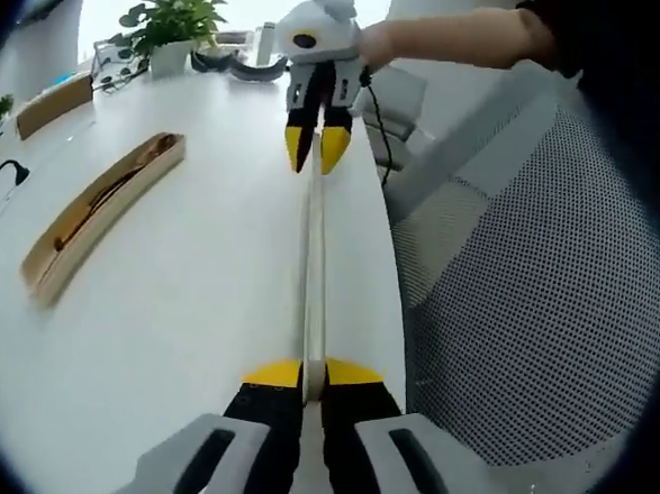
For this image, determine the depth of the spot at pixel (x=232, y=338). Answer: 13.1 centimeters
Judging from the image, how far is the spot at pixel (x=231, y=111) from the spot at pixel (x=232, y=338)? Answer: 38.8 centimeters
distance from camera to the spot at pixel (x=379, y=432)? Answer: 4.6 centimeters
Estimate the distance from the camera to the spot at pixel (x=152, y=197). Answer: 18.1 centimeters
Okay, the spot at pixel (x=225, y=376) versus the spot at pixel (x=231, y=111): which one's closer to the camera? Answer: the spot at pixel (x=225, y=376)
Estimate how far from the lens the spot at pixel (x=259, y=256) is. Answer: 17.7 centimeters
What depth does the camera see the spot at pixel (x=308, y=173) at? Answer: 26.9 centimeters
